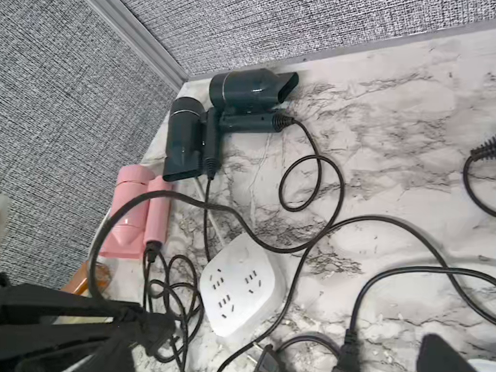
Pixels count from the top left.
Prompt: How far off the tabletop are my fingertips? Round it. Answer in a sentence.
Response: The tool tip's height over the tabletop is 25 cm.

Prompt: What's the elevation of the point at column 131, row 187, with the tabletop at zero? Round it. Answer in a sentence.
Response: Relative to the tabletop, the height of the point at column 131, row 187 is 6 cm.

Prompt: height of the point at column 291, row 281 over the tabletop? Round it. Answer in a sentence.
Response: Relative to the tabletop, the height of the point at column 291, row 281 is 0 cm.

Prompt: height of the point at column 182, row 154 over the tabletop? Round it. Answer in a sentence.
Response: Measured up from the tabletop, the point at column 182, row 154 is at 5 cm.

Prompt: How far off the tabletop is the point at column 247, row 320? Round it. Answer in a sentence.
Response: The point at column 247, row 320 is 3 cm above the tabletop.

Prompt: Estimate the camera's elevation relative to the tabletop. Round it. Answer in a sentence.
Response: The lens's height over the tabletop is 34 cm.

